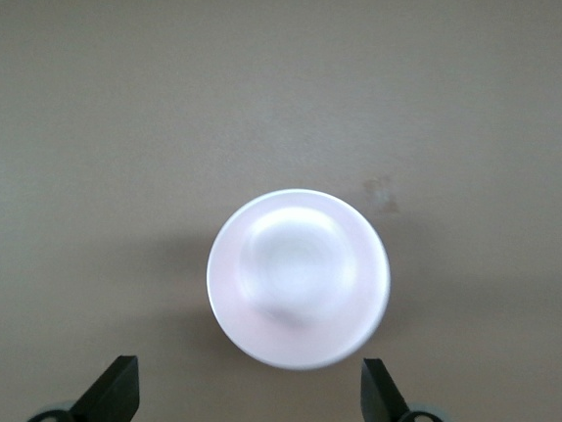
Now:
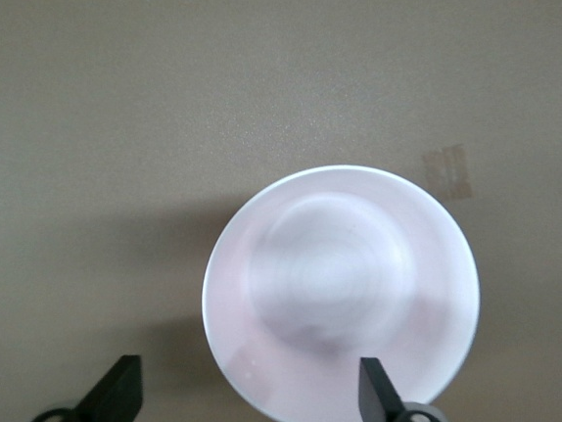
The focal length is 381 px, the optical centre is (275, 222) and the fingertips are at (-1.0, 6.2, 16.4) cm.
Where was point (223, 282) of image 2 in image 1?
[221, 273]
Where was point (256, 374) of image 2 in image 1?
[251, 340]
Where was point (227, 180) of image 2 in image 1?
[227, 196]
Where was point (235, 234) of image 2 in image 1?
[229, 237]
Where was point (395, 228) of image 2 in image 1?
[341, 233]
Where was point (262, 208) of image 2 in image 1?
[247, 218]
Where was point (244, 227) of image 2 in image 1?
[234, 233]
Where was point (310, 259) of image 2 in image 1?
[283, 257]
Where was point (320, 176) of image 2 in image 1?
[288, 195]
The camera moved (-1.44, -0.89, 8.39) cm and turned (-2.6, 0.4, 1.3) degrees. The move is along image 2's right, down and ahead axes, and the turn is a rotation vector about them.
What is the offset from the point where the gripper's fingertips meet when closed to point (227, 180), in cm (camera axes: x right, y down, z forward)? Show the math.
Same point in image 1: (227, 196)
Lens distortion: small
Without the rotation = (227, 196) rotated by (2.6, -0.4, -1.3) degrees = (223, 180)
Shift in x = 223 − 227 = -4 px, too small to triangulate
Estimated depth ≈ 20.2 cm
Right of the camera = (x − centre x) × depth / focal length = (227 − 275) × 20.2 / 381 = -2.5 cm
Down from the camera = (y − centre y) × depth / focal length = (180 − 222) × 20.2 / 381 = -2.2 cm
Offset = (right, down, depth) − fingertips = (-2.5, -2.2, 20.2) − (-1.0, 6.2, 16.4) = (-1.5, -8.4, 3.8) cm
Would closing now pinch that exact spot? no
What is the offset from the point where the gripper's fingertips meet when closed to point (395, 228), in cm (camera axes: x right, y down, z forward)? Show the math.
Same point in image 1: (341, 233)
Lens distortion: small
Without the rotation = (341, 233) rotated by (2.6, -0.4, -1.3) degrees = (338, 214)
Shift in x = 338 − 395 = -57 px
Pixels from centre = 338 − 275 = 63 px
Depth = (focal length × move right − pixels from centre × move ahead) / shift = (381 × (-1.44) − 63 × 8.39) / (-57) = (-548.64 − 528.57) / (-57) = -1077.21 / (-57) = 18.9 cm
Right of the camera = (x − centre x) × depth / focal length = (395 − 275) × 18.9 / 381 = 6.0 cm
Down from the camera = (y − centre y) × depth / focal length = (228 − 222) × 18.9 / 381 = 0.3 cm
Offset = (right, down, depth) − fingertips = (6.0, 0.3, 18.9) − (-1.0, 6.2, 16.4) = (7.0, -5.9, 2.5) cm
Would closing now pinch that exact spot? no
